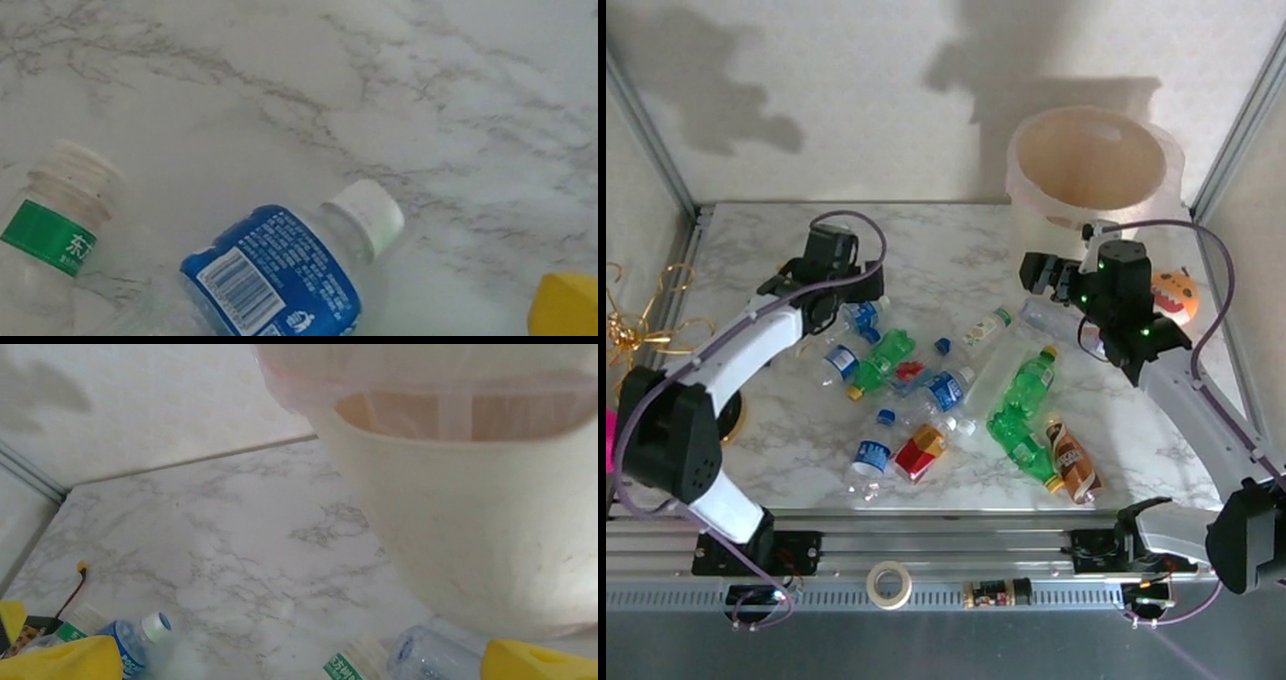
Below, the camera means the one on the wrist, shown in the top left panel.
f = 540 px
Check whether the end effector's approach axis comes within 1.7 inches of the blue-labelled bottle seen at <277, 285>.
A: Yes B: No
B
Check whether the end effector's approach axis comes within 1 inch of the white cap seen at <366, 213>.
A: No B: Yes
A
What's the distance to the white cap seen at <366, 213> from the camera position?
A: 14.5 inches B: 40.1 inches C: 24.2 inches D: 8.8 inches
D
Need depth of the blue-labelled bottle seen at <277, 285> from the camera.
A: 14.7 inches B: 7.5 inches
B
